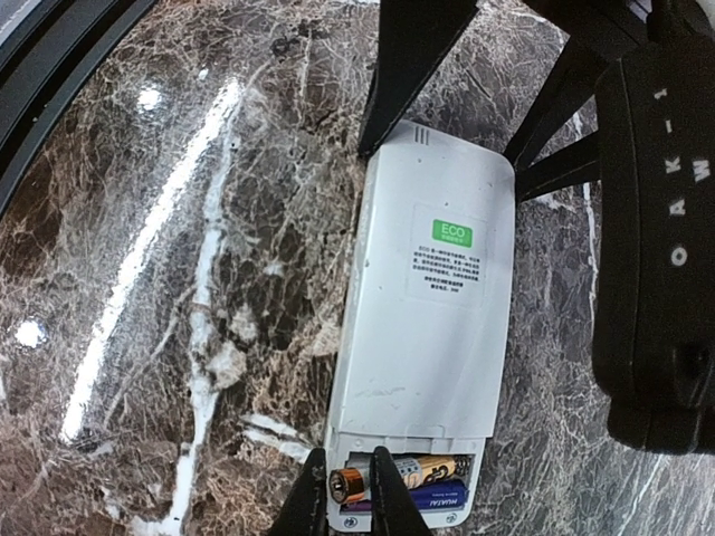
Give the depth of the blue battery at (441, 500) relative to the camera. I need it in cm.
10.8
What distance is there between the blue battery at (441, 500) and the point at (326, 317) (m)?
0.073
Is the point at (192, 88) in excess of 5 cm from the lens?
yes
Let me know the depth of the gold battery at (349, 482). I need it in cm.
9.4
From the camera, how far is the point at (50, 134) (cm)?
10.4
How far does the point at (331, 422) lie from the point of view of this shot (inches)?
4.4
